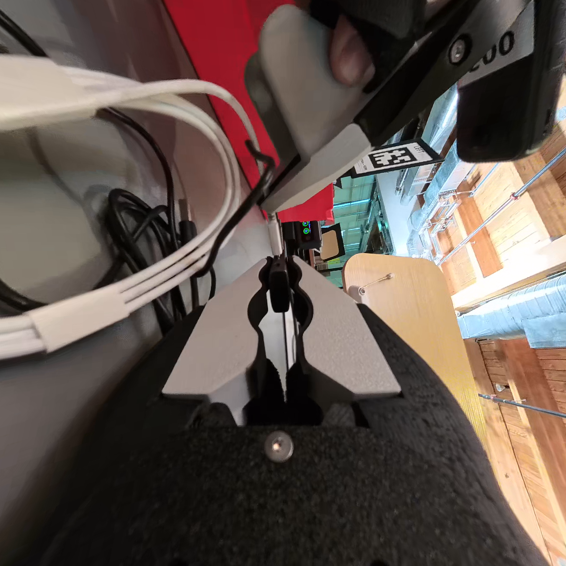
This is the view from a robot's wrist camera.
The wooden board at (x=398, y=291) closer than 90 cm to the lens?
Yep.
The white plug at (x=274, y=235) closer than 7.6 cm to the lens?
Nope.
The spot at pixel (x=298, y=418) closer than 40 cm to the lens?
Yep.
The hub at (x=279, y=294) closer than 24 cm to the lens?
Yep.
